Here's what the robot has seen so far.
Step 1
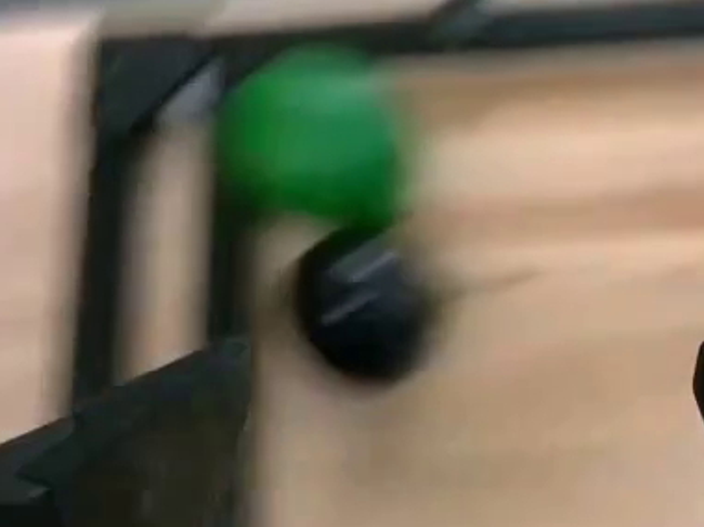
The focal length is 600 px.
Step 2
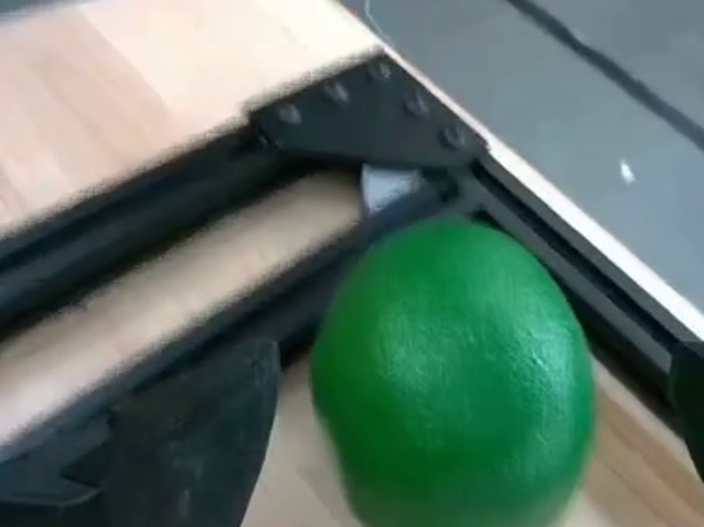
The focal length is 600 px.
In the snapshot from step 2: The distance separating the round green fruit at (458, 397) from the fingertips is 1.6 cm.
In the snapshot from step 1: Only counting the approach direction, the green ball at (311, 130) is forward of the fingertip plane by 17.5 cm.
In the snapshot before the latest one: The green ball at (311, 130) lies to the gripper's left.
